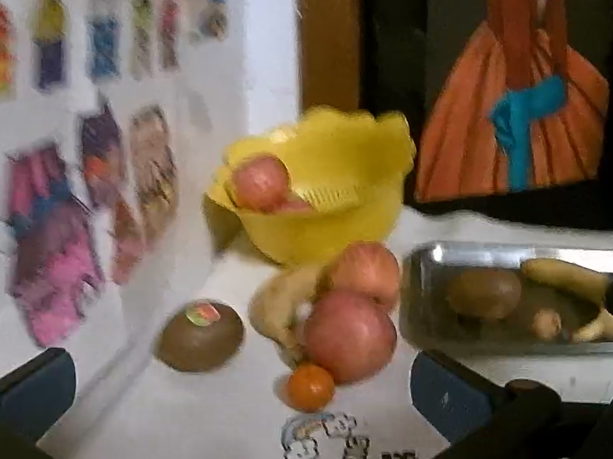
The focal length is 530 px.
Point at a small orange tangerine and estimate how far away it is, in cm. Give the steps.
Pixel: (310, 387)
Opposite edges: (287, 379), (332, 398)
Apparent size = √((332 − 287)² + (398 − 379)²) = 49 px
True size ≈ 3.3 cm
Depth = focal length × true size ÷ apparent size = 530 × 3.3 ÷ 49 = 35.7 cm
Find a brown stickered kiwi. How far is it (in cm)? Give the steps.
Pixel: (200, 337)
Opposite edges: (170, 367), (233, 308)
Apparent size = √((233 − 170)² + (367 − 308)²) = 86 px
True size ≈ 6.3 cm
Depth = focal length × true size ÷ apparent size = 530 × 6.3 ÷ 86 = 38.8 cm
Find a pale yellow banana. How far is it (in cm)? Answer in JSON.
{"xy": [282, 302], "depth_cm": 43.2}
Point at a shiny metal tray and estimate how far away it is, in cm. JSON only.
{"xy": [551, 256], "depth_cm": 49.9}
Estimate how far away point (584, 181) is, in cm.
109.5
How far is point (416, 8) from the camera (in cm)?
82.5
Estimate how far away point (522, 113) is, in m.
0.96
